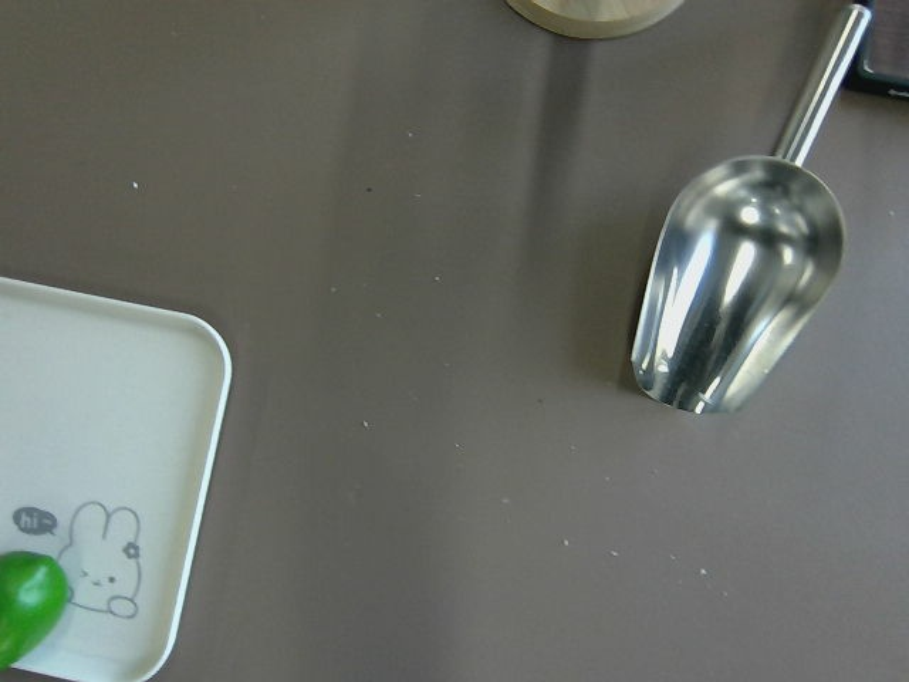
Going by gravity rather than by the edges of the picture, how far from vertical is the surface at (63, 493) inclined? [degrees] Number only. 90
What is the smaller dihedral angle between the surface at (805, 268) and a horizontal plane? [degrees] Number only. 21
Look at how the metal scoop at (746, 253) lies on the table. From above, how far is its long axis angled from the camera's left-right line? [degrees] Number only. 70
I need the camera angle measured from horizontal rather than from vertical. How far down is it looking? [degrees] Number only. 85
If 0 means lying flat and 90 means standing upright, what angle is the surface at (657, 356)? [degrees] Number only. 15
